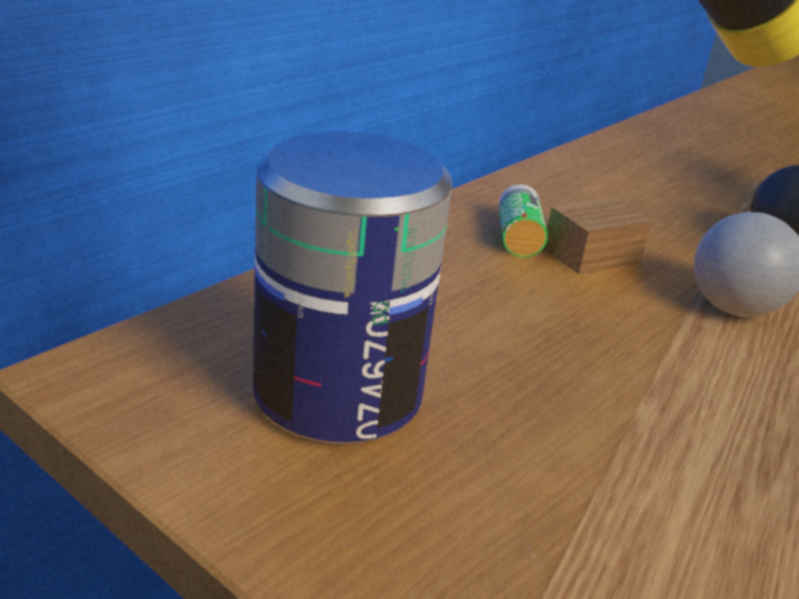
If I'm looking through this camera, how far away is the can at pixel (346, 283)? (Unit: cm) About 31.0 centimeters from the camera.
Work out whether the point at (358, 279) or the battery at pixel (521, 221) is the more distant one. The more distant is the battery at pixel (521, 221).
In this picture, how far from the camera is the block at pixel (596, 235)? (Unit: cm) Maybe 49.4 centimeters.
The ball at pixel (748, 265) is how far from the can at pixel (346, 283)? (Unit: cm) Around 24.0 centimeters, point to point.
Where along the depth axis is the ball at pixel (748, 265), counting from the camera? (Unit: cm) Depth: 44.4 centimeters.
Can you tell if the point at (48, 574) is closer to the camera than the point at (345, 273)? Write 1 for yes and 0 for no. 0
